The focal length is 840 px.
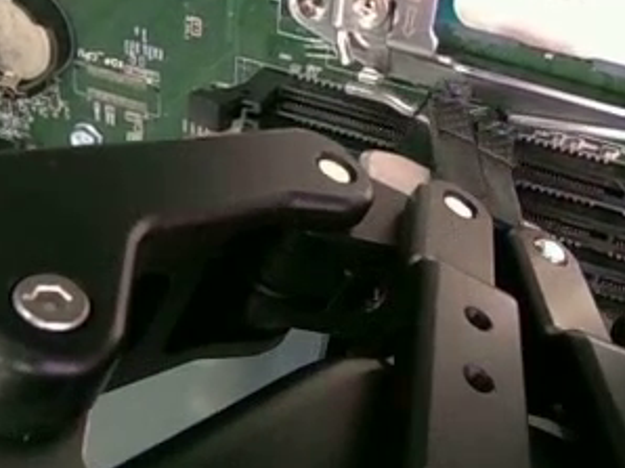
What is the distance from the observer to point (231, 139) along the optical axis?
0.10m

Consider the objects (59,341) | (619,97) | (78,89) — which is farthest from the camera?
(78,89)

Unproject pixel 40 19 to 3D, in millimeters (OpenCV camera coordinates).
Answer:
(-57, -45, 179)

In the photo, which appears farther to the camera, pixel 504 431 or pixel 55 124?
pixel 55 124

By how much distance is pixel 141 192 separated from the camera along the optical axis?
0.295ft

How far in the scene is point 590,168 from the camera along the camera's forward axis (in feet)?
0.51

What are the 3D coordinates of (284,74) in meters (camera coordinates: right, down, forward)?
(-0.006, -0.032, 0.169)

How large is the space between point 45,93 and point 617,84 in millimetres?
128

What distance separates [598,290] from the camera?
0.549 feet

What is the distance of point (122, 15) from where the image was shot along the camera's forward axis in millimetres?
178

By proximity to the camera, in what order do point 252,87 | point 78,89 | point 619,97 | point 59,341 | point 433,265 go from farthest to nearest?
point 78,89 → point 252,87 → point 619,97 → point 433,265 → point 59,341

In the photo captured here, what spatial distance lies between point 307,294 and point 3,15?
11.1 centimetres

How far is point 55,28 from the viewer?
0.18 metres

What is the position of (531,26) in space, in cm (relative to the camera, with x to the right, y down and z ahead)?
(3.7, -3.5, 13.8)

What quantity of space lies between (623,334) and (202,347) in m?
0.06

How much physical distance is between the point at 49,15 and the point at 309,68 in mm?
59

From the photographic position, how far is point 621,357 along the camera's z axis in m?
0.10

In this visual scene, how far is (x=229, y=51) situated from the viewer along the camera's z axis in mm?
172

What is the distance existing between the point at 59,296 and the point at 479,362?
0.134ft

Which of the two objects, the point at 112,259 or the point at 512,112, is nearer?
the point at 112,259

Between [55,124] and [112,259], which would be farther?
[55,124]

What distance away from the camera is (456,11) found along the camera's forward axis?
0.465 feet

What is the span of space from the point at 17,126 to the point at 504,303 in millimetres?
148
